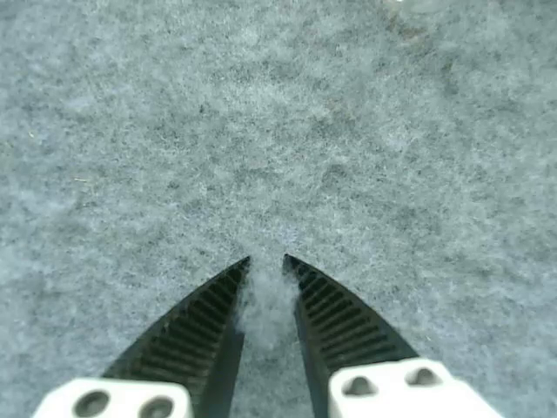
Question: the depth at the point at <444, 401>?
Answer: About 6.9 cm.

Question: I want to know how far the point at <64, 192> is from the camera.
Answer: Approximately 13.9 cm.

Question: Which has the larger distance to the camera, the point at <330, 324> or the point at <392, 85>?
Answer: The point at <392, 85>, it's more distant.

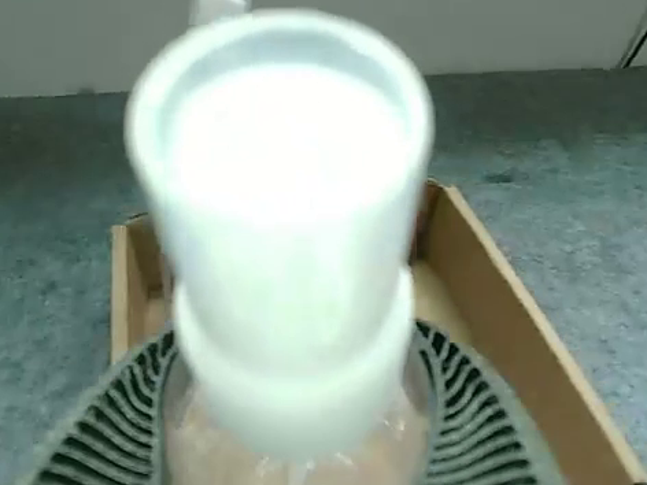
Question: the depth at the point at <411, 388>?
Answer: About 11.0 cm.

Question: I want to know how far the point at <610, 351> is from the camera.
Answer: Approximately 28.0 cm.

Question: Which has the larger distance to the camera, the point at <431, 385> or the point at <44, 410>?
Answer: The point at <44, 410>, it's more distant.

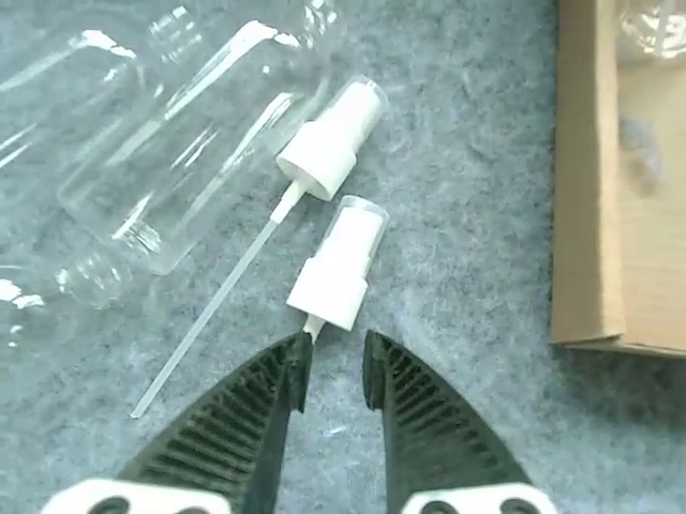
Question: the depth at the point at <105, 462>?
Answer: About 16.3 cm.

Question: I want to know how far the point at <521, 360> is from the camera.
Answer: Approximately 15.8 cm.

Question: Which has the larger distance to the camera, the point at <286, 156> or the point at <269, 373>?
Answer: The point at <286, 156>, it's more distant.

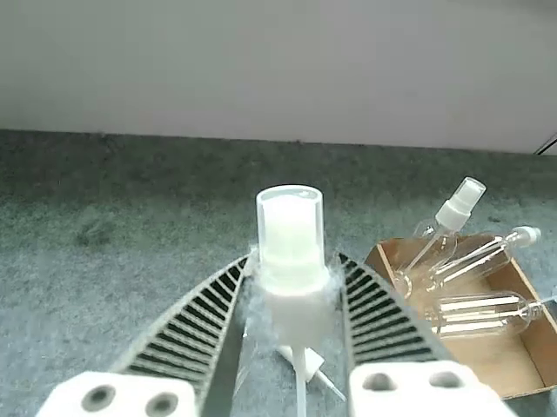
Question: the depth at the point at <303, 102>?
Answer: About 47.7 cm.

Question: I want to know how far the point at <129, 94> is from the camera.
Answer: Approximately 42.4 cm.

